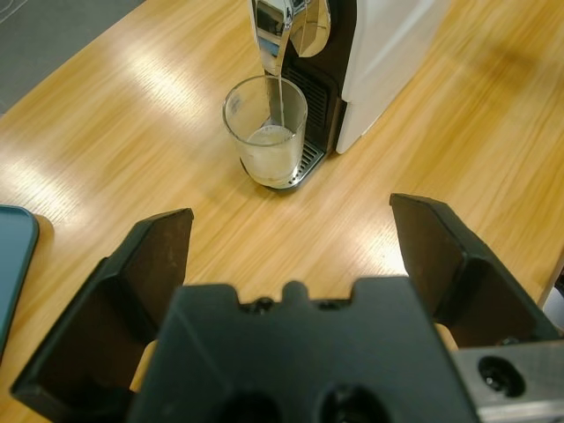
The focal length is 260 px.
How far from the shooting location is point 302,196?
1.037 feet

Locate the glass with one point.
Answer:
[265, 128]

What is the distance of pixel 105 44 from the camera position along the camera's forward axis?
1.287ft

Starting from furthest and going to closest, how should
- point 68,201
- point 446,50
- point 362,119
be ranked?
point 446,50
point 68,201
point 362,119

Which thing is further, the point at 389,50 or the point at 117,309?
the point at 389,50

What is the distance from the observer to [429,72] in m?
0.364

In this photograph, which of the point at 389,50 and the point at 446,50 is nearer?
the point at 389,50

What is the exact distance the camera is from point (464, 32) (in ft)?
1.265

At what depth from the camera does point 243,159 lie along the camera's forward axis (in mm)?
268

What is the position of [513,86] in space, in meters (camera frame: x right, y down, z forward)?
(0.314, -0.197, 0.356)

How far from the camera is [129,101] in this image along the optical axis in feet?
1.184

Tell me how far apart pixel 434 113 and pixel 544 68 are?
0.200m

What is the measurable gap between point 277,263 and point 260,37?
0.677 ft

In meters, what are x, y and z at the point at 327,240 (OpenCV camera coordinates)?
(0.046, 0.013, 0.301)

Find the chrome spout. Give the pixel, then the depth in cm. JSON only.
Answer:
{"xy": [280, 26], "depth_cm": 16.8}

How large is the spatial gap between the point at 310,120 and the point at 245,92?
0.239 feet

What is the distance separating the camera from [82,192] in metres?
0.323

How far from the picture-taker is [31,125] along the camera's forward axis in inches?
13.90

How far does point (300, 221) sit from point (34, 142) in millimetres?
374
